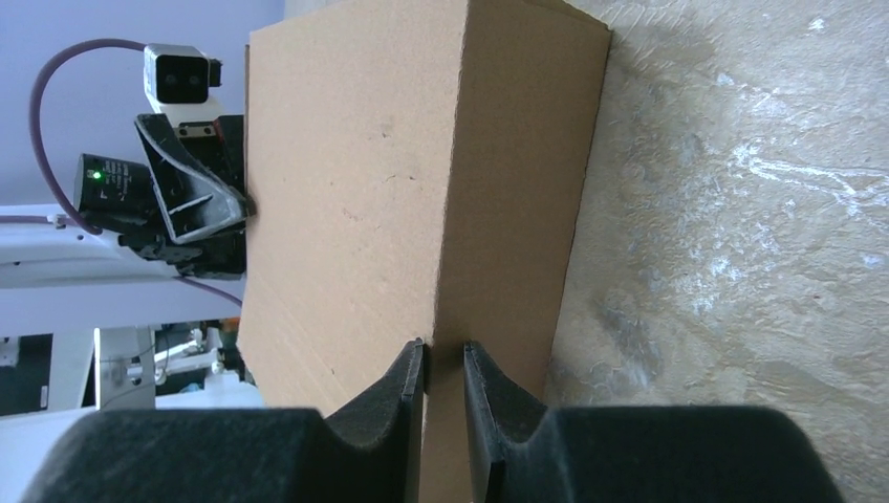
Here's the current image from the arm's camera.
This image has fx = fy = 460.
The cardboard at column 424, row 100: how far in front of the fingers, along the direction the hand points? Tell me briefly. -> 2.1 in forward.
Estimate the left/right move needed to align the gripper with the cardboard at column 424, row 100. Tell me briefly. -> Maybe 0.3 in left.
